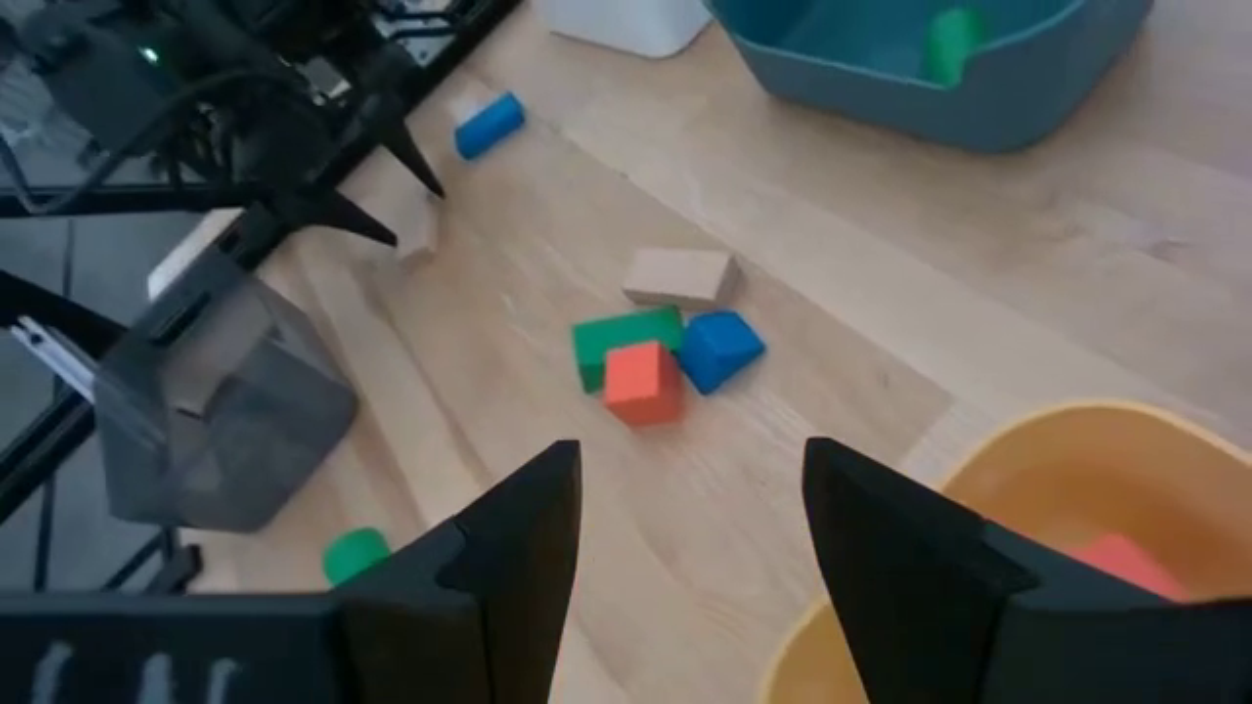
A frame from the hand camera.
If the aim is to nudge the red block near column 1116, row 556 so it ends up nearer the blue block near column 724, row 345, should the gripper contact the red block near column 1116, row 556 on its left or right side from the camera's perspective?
Right.

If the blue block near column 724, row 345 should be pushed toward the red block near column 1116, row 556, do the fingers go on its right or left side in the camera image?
Left.

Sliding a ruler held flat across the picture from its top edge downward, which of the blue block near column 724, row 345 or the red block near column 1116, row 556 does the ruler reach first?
The blue block.

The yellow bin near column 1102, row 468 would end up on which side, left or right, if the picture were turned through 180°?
Left.

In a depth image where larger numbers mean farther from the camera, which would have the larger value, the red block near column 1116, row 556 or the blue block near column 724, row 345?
The blue block.

